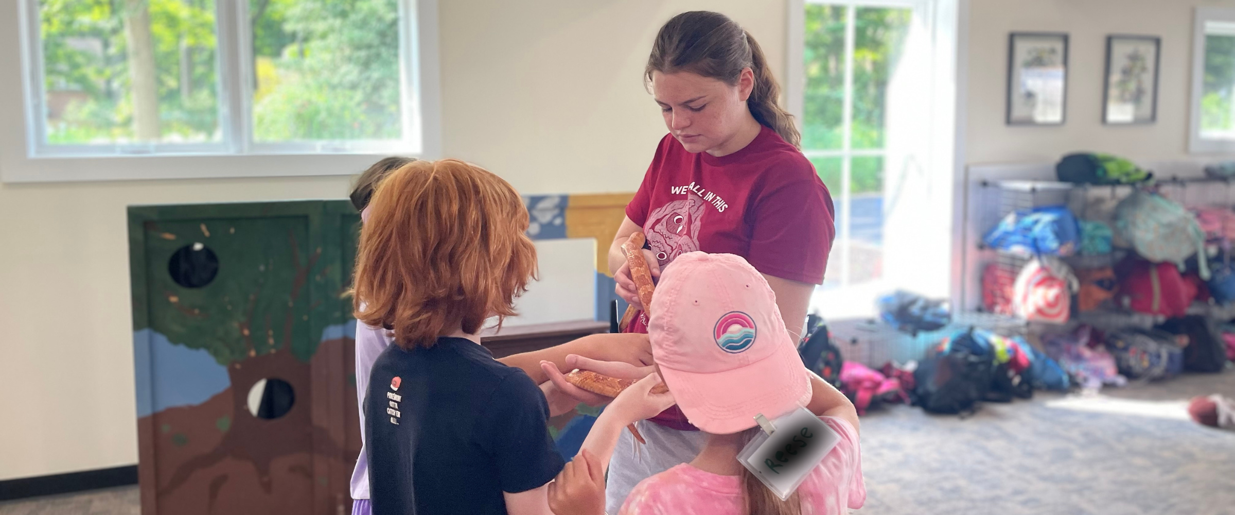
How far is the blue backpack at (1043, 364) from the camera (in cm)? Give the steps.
Edge pixels: (1011, 338), (1070, 381)
Real size ≈ 37.0 cm
Apparent size = √((1070 − 1011)² + (381 − 338)²) = 73 px
Focal length ≈ 890 px
Depth = focal length × real size ÷ apparent size = 890 × 37.0 ÷ 73 = 451.1 cm
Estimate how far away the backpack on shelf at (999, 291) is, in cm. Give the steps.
Edge pixels: (999, 263), (999, 314)
Real size ≈ 27.0 cm
Apparent size = 314 − 263 = 51 px
Depth = focal length × real size ÷ apparent size = 890 × 27.0 ÷ 51 = 471.2 cm
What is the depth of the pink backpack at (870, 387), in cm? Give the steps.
Edge pixels: (842, 390), (905, 390)
Real size ≈ 30.2 cm
Apparent size = 905 − 842 = 63 px
Depth = focal length × real size ÷ apparent size = 890 × 30.2 ÷ 63 = 426.6 cm
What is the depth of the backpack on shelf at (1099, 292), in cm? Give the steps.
Edge pixels: (1093, 268), (1093, 310)
Real size ≈ 22.2 cm
Apparent size = 310 − 268 = 42 px
Depth = focal length × real size ÷ apparent size = 890 × 22.2 ÷ 42 = 470.4 cm
